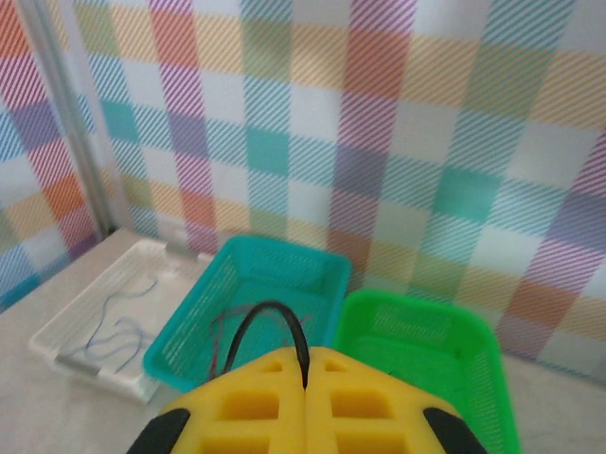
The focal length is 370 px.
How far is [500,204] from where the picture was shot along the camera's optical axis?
1.896 feet

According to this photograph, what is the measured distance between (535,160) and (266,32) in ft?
1.45

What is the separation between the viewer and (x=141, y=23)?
644mm

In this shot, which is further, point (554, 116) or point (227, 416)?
point (554, 116)

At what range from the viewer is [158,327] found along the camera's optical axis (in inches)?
28.17

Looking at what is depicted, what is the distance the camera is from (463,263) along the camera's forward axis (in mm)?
659

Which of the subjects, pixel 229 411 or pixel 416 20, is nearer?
pixel 229 411

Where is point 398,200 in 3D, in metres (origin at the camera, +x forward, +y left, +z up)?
(0.643, -0.172, 0.047)

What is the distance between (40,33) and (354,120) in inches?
24.90

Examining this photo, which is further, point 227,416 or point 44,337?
point 44,337

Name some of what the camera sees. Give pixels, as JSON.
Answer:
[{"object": "black cable", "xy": [270, 305]}]

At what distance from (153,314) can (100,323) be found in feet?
0.32

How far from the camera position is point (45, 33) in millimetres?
716

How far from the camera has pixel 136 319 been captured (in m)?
0.73

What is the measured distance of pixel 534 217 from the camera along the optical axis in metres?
0.57

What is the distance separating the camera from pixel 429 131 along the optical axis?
56.0 cm

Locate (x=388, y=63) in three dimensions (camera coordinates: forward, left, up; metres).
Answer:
(0.531, -0.129, 0.236)

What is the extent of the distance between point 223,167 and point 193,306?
0.28m
